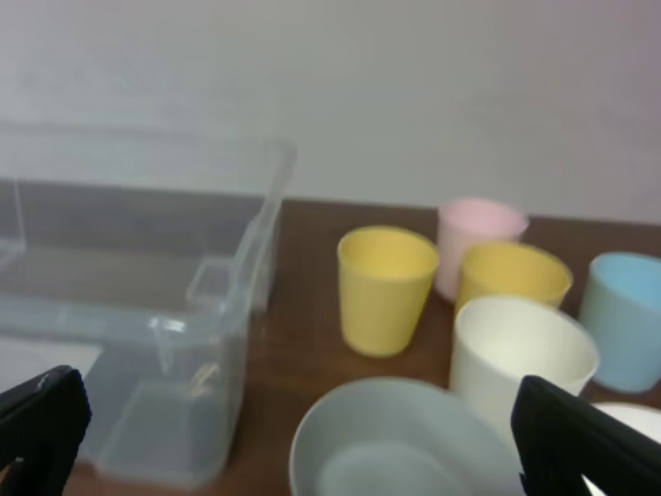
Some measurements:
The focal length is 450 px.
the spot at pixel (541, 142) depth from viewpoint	58.3 centimetres
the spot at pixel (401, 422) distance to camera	28.2 centimetres
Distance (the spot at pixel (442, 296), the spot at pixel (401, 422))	18.6 centimetres
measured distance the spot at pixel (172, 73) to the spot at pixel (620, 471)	57.4 centimetres
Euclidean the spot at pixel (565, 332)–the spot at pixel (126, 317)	25.0 centimetres
